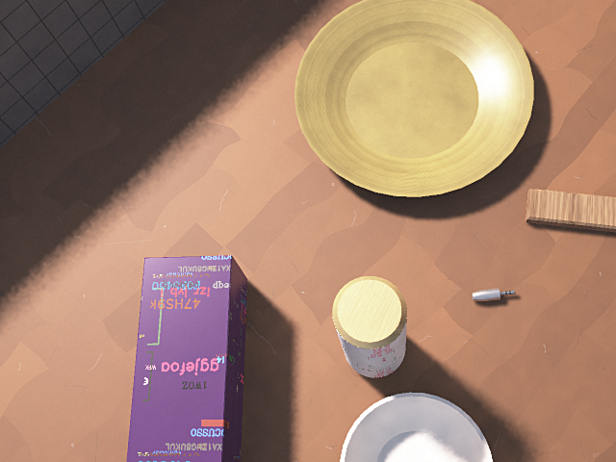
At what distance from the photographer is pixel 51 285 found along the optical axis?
706mm

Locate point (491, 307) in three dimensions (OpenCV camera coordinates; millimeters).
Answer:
(160, 67, 653)

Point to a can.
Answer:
(372, 325)

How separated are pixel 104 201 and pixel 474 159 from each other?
1.169 ft

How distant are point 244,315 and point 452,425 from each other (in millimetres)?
202

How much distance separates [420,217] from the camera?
2.259 ft

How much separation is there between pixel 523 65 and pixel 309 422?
382mm

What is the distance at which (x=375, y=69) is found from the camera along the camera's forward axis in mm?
743

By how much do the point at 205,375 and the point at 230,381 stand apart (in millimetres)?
24

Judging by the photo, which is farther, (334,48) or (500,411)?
(334,48)

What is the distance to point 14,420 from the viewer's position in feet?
2.183

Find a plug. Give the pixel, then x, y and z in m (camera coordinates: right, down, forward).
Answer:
(490, 295), at (0.157, 0.055, 0.646)

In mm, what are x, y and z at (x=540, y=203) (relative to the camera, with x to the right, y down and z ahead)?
(207, -24, 668)

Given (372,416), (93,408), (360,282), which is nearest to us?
(360,282)

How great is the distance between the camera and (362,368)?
604mm

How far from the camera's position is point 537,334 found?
64.0 centimetres

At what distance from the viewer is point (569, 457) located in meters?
0.604

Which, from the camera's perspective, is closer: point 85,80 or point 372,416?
point 372,416

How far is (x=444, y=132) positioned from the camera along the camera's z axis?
0.711m
